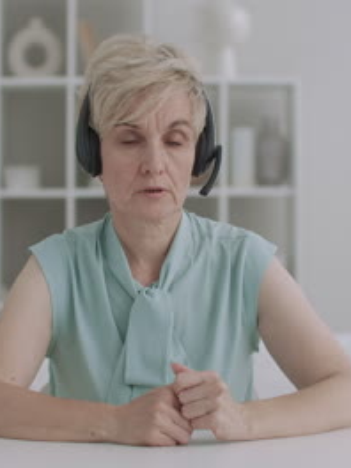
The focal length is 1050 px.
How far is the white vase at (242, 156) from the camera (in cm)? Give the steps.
Edges: (243, 126), (242, 187)
True span ≈ 22.9 cm
Span in the image = √((243 − 242)² + (187 − 126)²) = 61 px
Depth = focal length × true span / span in the image = 1050 × 22.9 / 61 = 394.2 cm
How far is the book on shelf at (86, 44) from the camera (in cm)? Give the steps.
Edges: (78, 20), (82, 70)
True span ≈ 19.2 cm
Span in the image = √((82 − 78)² + (70 − 20)²) = 50 px
Depth = focal length × true span / span in the image = 1050 × 19.2 / 50 = 403.2 cm
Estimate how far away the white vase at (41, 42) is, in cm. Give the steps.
Edges: (35, 17), (34, 76)
True span ≈ 23.0 cm
Span in the image = √((35 − 34)² + (76 − 17)²) = 59 px
Depth = focal length × true span / span in the image = 1050 × 23.0 / 59 = 409.3 cm
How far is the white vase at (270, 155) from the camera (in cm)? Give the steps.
Edges: (272, 117), (272, 185)
True span ≈ 25.5 cm
Span in the image = 185 − 117 = 68 px
Depth = focal length × true span / span in the image = 1050 × 25.5 / 68 = 393.8 cm
